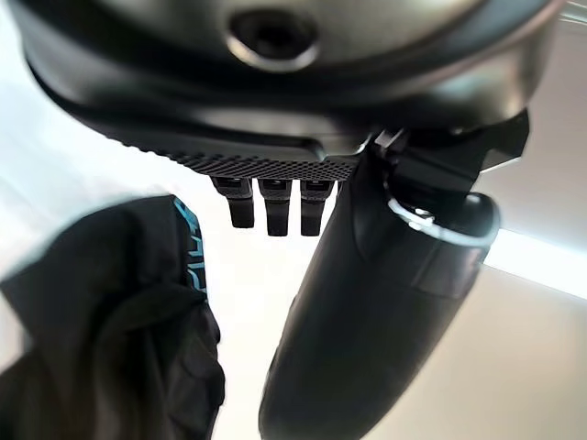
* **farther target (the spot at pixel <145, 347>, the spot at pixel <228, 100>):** The spot at pixel <145, 347>
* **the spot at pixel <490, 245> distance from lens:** 61 mm
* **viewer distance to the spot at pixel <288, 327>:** 94 mm
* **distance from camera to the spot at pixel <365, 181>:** 69 mm
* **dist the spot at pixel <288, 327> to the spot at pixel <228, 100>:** 72 mm
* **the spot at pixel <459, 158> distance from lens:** 62 mm
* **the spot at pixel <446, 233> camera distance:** 61 mm
